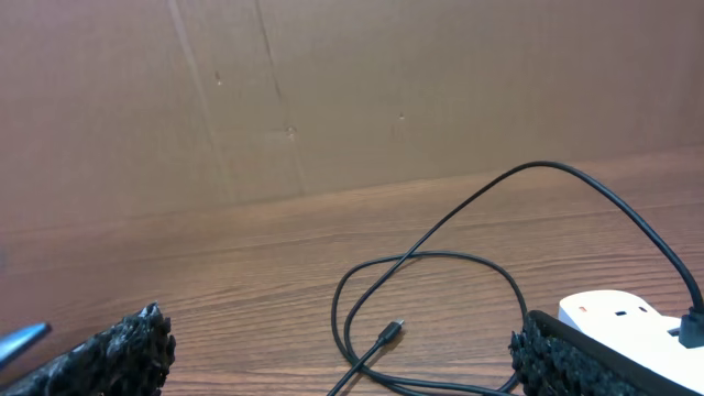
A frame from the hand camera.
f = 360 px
* **the white plastic power strip side-to-side offset from the jaws (cm; positive means right):** 20
* **jaw tips to the white plastic power strip forward along the gripper's axis (cm):** 14
